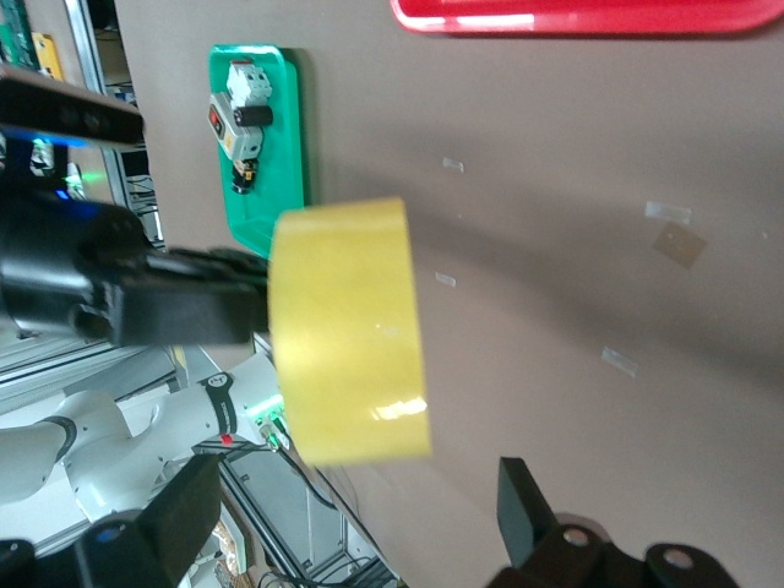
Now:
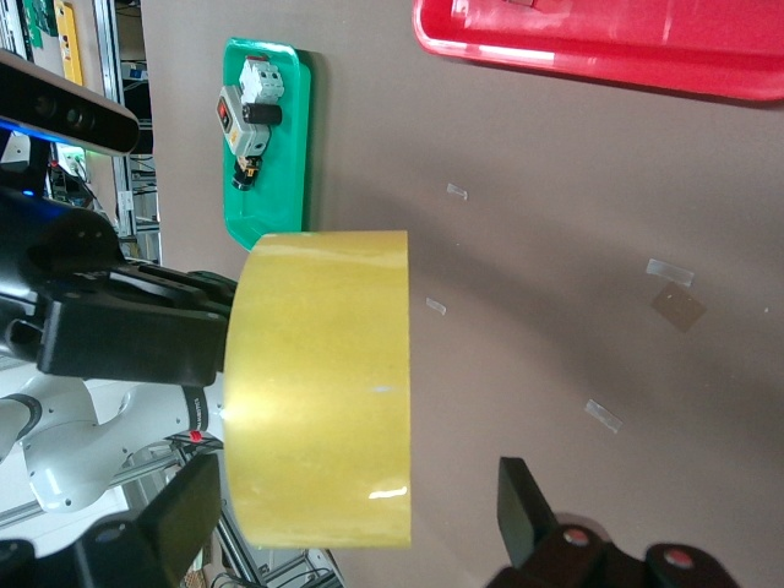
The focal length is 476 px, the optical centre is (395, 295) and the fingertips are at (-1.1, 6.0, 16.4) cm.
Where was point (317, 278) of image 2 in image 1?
[334, 246]
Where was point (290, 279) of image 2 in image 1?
[313, 249]
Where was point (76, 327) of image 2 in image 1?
[136, 306]
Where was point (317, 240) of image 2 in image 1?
[329, 214]
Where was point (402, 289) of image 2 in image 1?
[404, 249]
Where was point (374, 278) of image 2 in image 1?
[380, 242]
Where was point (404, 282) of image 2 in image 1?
[405, 243]
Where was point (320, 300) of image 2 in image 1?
[338, 264]
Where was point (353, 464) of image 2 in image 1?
[379, 392]
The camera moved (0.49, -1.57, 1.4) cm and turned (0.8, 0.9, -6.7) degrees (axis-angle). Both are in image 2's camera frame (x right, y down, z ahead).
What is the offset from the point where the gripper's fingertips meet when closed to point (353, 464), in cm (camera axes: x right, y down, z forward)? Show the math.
Match in image 1: (379, 392)
Lens distortion: small
Corrected for the turn = (379, 392) rotated by (-0.8, -0.9, 6.7) degrees = (360, 396)
Parallax in y = 396 - 464 = -68 px
Pixels from centre = 396 - 295 = 101 px
Depth = (focal length * move down - pixels from centre * move ahead) / parallax = (476 * (-1.57) - 101 * 1.4) / (-68) = (-747.32 - 141.4) / (-68) = -888.72 / (-68) = 13.1 cm
Right of the camera = (x - centre x) * depth / focal length = (353 - 395) * 13.1 / 476 = -1.2 cm
Down from the camera = (y - centre y) * depth / focal length = (464 - 295) * 13.1 / 476 = 4.7 cm
From the fingertips = (right, down, depth) - fingertips = (-1.2, 4.7, 13.1) - (-1.1, 6.0, 16.4) = (-0.1, -1.3, -3.3) cm
Would the fingertips close on that exact spot? maybe
